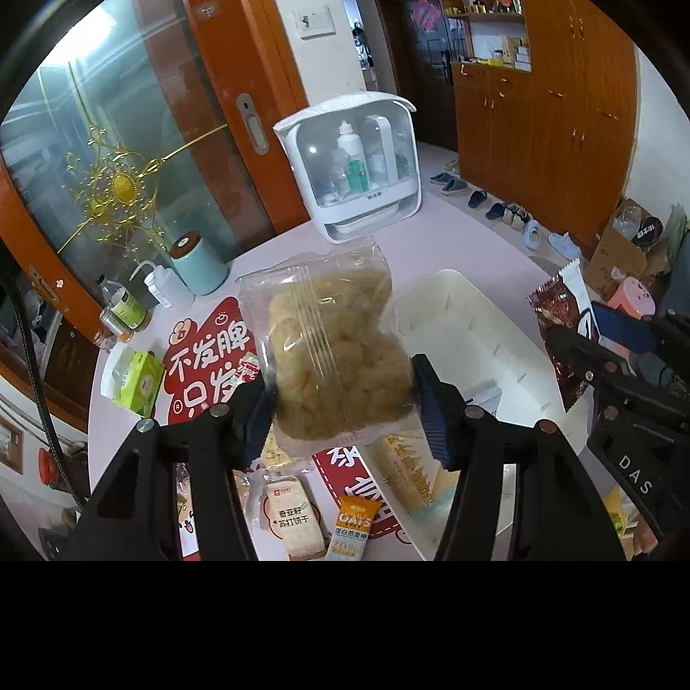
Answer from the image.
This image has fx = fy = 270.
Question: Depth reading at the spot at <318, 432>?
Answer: 3.6 inches

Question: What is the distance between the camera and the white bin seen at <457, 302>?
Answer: 15.1 inches

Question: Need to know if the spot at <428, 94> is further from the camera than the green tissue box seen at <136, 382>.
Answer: yes

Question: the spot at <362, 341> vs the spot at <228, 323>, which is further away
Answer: the spot at <228, 323>

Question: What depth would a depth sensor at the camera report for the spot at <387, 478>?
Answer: 10.1 inches

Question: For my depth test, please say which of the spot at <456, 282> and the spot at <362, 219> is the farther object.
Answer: the spot at <362, 219>

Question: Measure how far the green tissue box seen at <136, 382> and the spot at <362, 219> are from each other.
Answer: 23.2 inches

